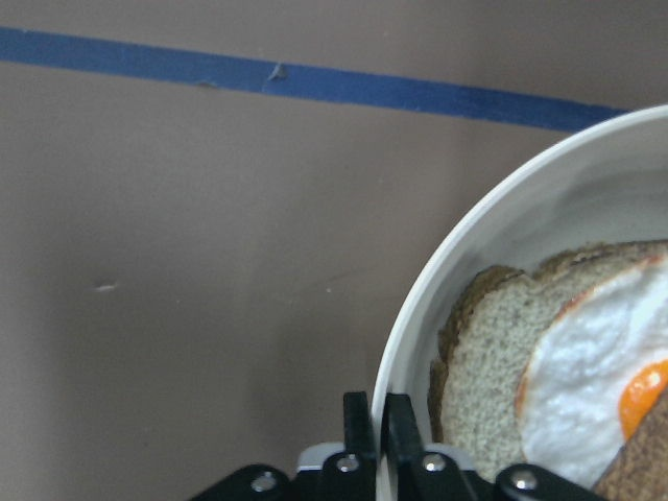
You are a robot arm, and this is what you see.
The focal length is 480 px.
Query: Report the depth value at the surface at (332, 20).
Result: Around 5.8 inches.
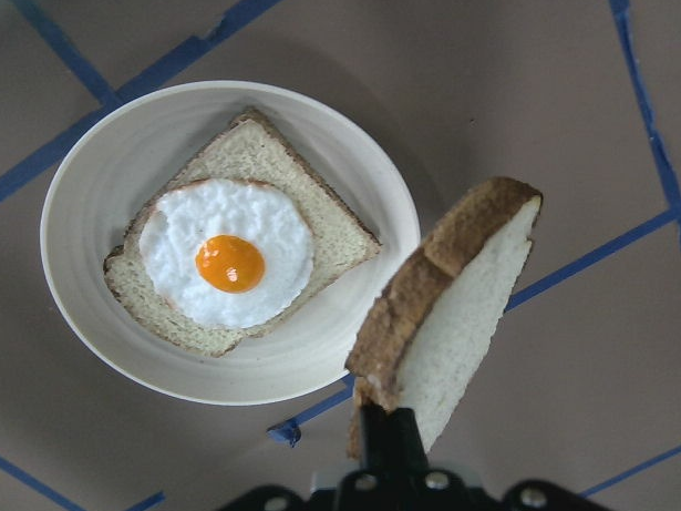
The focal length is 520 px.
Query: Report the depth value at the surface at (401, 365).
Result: Around 6.2 inches.
